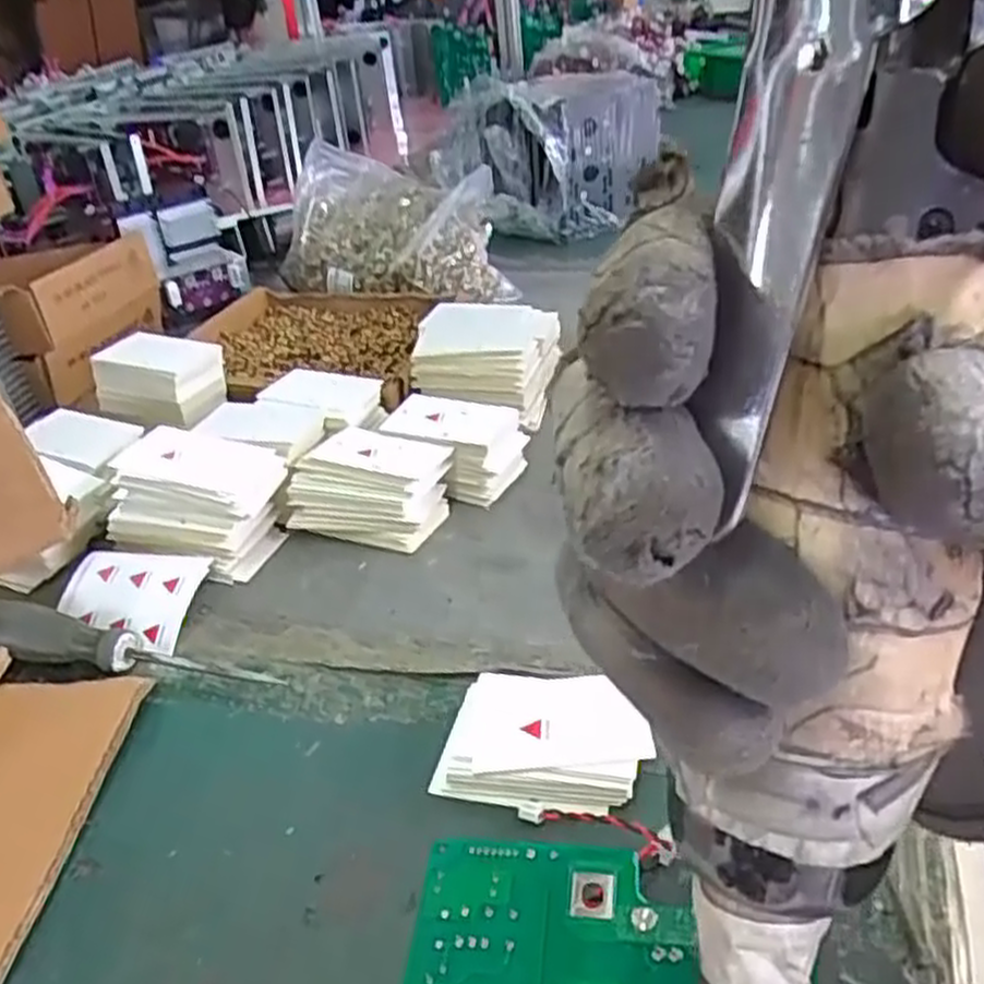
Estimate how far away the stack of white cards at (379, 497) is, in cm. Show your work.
Endpoints: (291, 475), (449, 509)
Physical span ≈ 10.8 cm
Apparent span = √((449 − 291)² + (509 − 475)²) = 162 px
Focal length ≈ 870 px
Distance = focal length × physical span ÷ apparent span = 870 × 10.8 ÷ 162 = 58.0 cm
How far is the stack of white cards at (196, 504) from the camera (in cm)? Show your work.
Endpoints: (107, 536), (287, 536)
Physical span ≈ 11.6 cm
Apparent span = 287 − 107 = 180 px
Distance = focal length × physical span ÷ apparent span = 870 × 11.6 ÷ 180 = 56.1 cm
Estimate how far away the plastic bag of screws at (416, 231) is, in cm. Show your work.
Endpoints: (280, 273), (519, 290)
Physical span ≈ 24.7 cm
Apparent span = √((519 − 280)² + (290 − 273)²) = 240 px
Distance = focal length × physical span ÷ apparent span = 870 × 24.7 ÷ 240 = 89.5 cm
